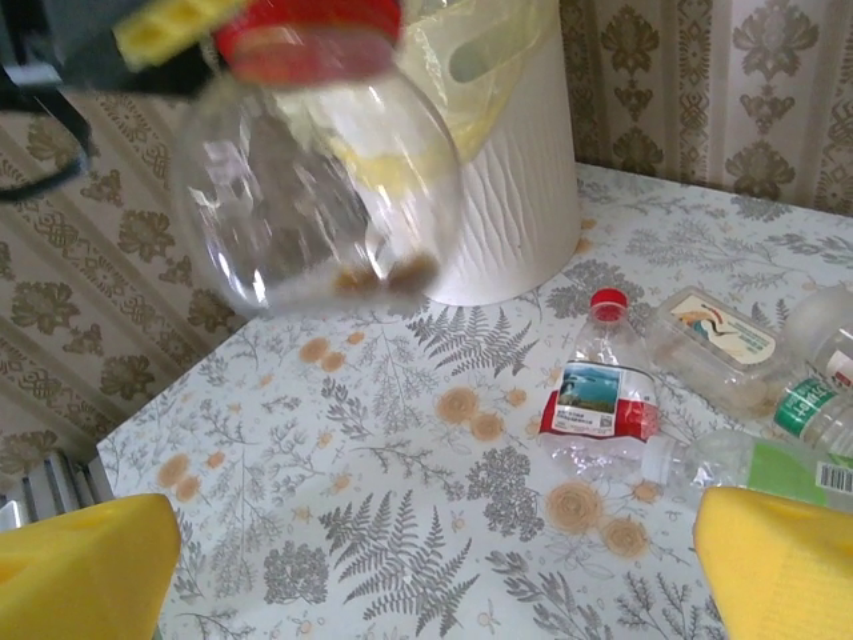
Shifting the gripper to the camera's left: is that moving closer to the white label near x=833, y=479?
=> no
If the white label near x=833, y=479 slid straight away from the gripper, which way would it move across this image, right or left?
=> right
